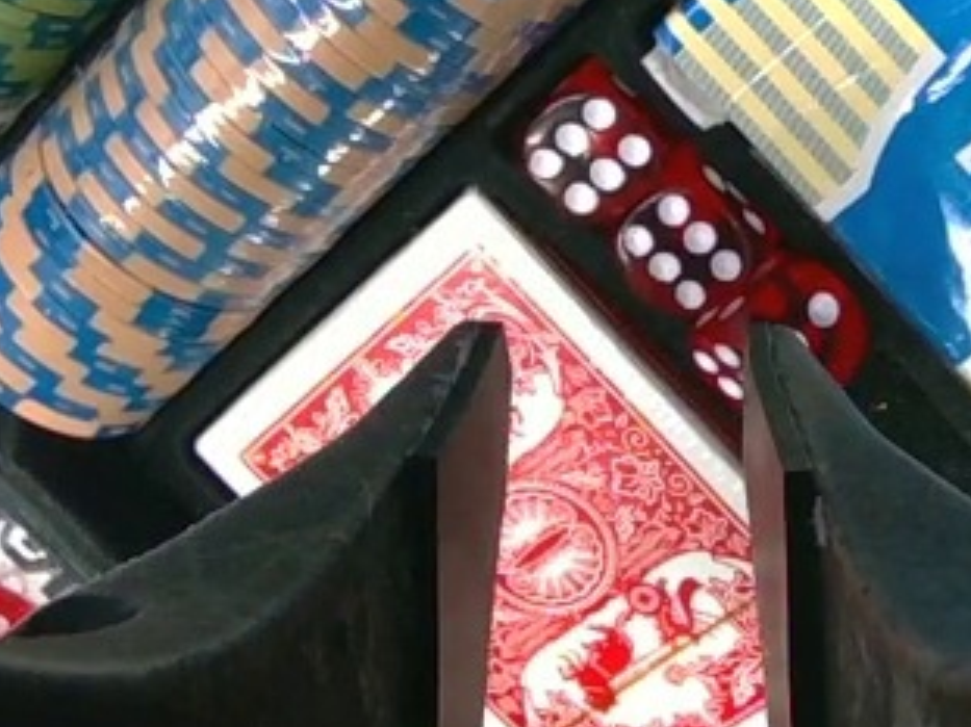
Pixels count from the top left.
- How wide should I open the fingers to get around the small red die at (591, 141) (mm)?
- About 17 millimetres, judging by the image.
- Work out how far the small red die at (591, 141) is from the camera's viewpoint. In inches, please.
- Roughly 6.9 inches from the viewpoint.
